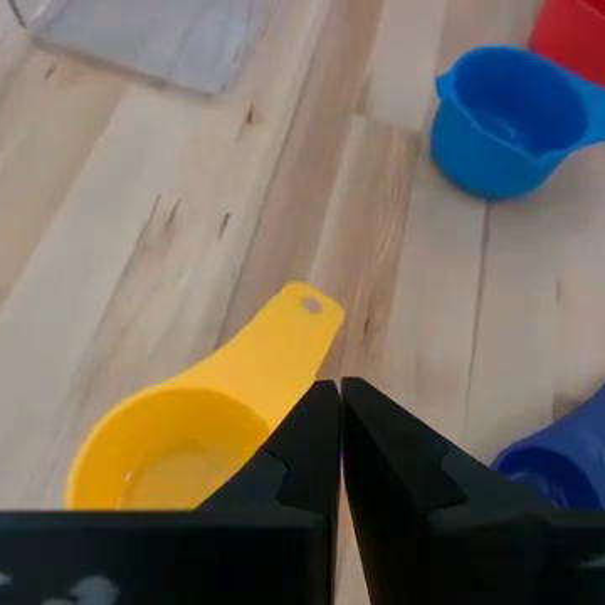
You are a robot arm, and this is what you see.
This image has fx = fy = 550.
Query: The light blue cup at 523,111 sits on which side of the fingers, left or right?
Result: right
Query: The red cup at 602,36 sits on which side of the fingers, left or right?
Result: right
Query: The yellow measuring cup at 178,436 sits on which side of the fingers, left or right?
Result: left
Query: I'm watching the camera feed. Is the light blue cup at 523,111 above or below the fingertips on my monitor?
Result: above
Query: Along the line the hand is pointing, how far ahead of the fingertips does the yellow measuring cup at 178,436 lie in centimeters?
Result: 8.8
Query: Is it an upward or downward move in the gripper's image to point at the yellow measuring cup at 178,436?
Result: down
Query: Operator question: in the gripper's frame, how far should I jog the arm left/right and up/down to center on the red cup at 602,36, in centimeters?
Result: right: 18.6 and up: 10.1
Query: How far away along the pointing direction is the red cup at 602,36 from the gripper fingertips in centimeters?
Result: 28.0
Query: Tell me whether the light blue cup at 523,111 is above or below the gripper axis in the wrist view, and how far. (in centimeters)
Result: up: 5.5
